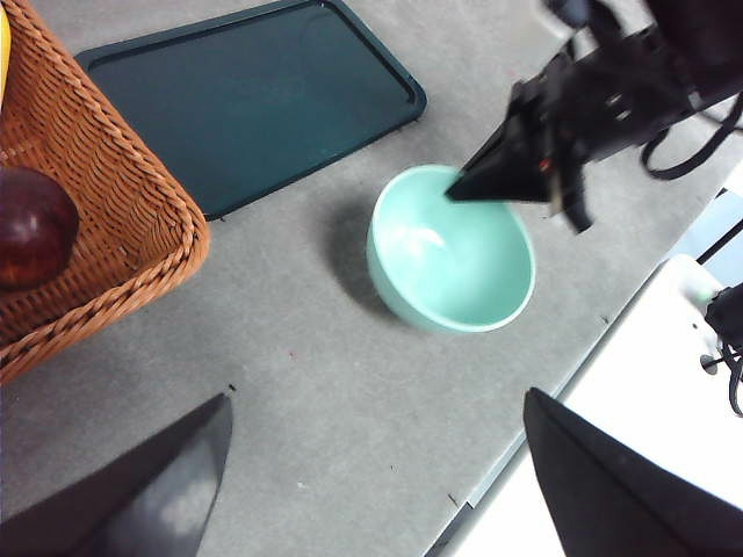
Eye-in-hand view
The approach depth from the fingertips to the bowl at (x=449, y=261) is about 290 mm.
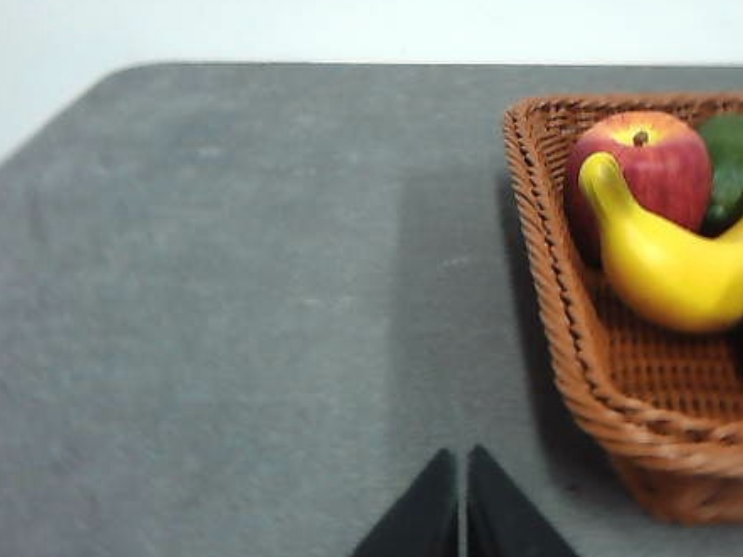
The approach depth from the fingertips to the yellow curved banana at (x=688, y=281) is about 177 mm.
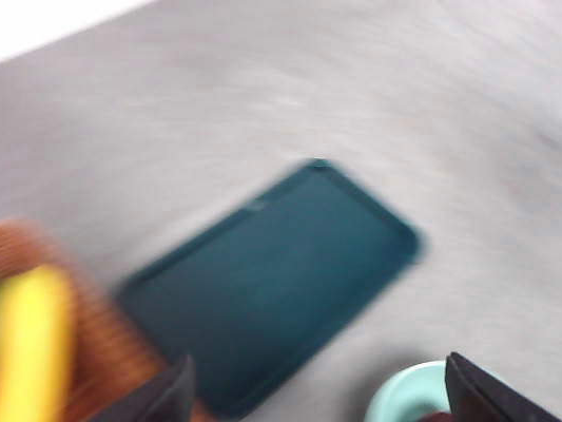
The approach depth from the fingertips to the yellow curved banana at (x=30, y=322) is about 196 mm.
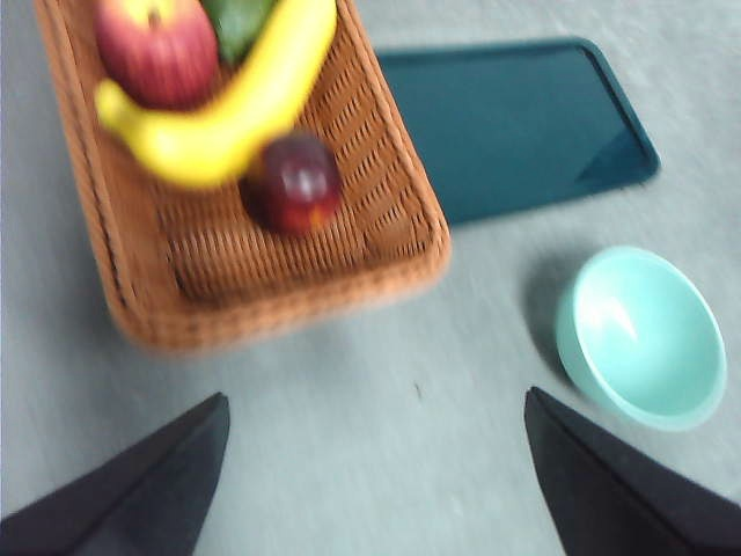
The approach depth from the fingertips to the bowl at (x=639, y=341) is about 274 mm.
